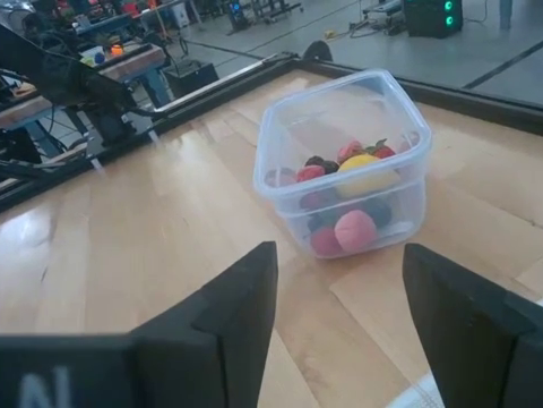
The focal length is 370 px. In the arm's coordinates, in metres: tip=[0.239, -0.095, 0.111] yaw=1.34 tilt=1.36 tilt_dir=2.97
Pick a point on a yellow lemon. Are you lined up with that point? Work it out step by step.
Yellow lemon: pixel (372, 183)
Where the gripper would land if it went straight down: below the image
Gap right in the image ≈ 0.015 m
Gap up in the image ≈ 0.134 m
Image right, in the arm's axes = (cos(yaw), sin(yaw)) = (cos(1.34), sin(1.34)) = (0.229, 0.973)
Image up, in the arm's axes = (-sin(yaw), cos(yaw)) = (-0.973, 0.229)
Move = gap right × image right + gap up × image up = 0.015 × (0.229, 0.973) + 0.134 × (-0.973, 0.229) = (-0.127, 0.045) m
Goal = tip + move = (0.239, -0.095) + (-0.127, 0.045) = (0.112, -0.050) m
Length of the move = √((-0.127)² + 0.045²) = 0.135 m
Lined up (within 0.02 m)? 0.135 ≥ 0.02, so no
